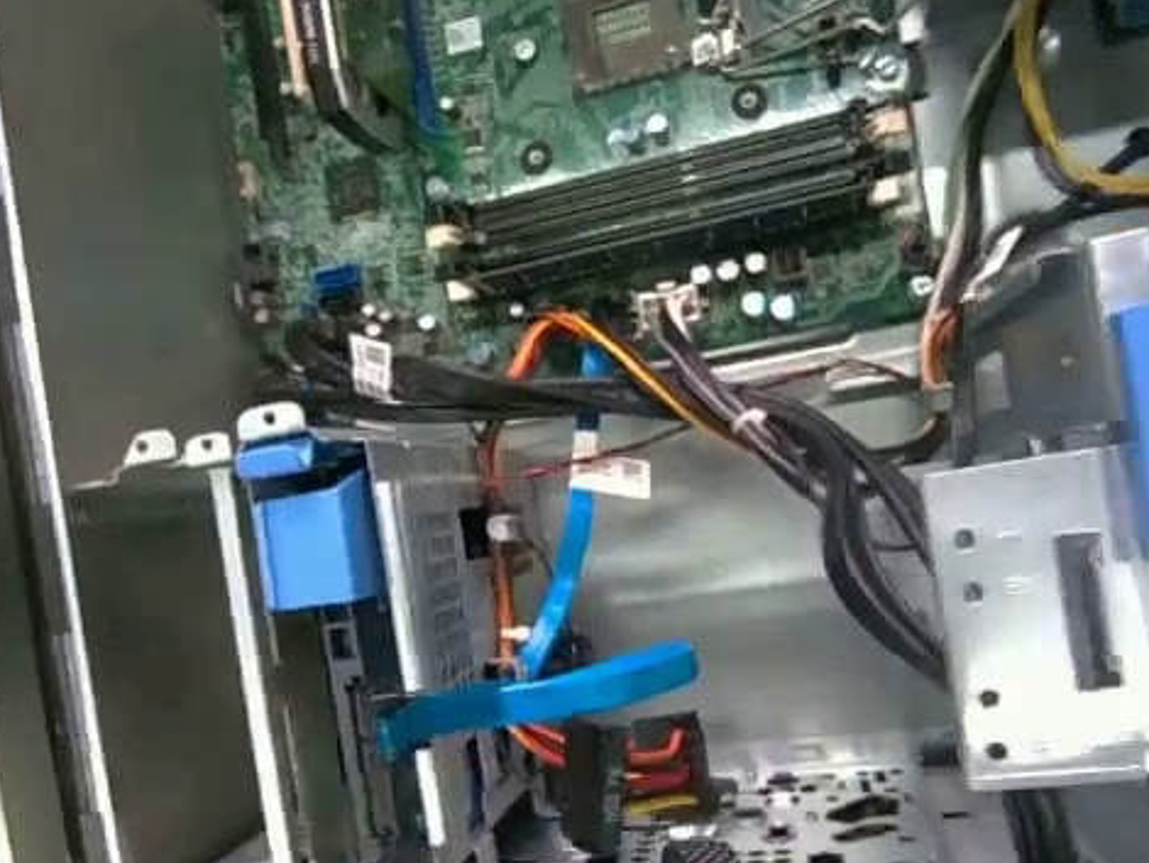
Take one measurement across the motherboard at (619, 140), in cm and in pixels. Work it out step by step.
Real size ≈ 24.9 cm
Edges: (235, 140), (913, 140)
Size in pixels = 913 − 235 = 678 px
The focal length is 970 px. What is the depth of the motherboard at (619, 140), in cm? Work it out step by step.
Depth = focal length × real size ÷ size in pixels = 970 × 24.9 ÷ 678 = 35.6 cm
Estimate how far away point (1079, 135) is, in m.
0.31
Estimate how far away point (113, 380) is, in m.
0.28
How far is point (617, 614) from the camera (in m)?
0.37
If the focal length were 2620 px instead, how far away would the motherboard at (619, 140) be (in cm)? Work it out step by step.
Depth = focal length × real size ÷ size in pixels = 2620 × 24.9 ÷ 678 = 96.2 cm
